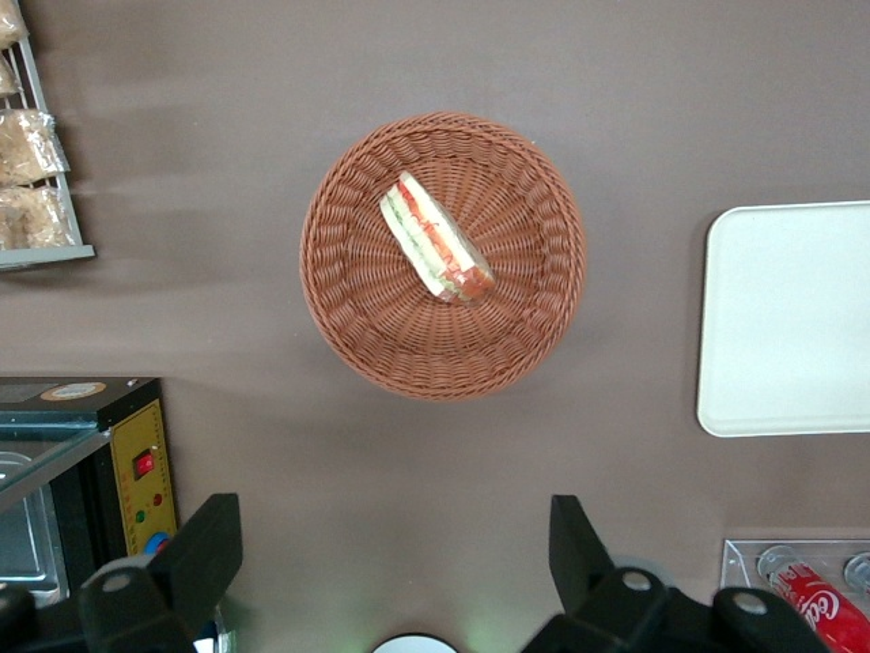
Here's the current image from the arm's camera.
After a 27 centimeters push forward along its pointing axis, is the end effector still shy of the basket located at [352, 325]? yes
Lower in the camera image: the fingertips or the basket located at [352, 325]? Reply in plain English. The fingertips are lower in the camera image.
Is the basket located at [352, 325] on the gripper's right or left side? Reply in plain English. Measured against the claw, the basket located at [352, 325] lies left.
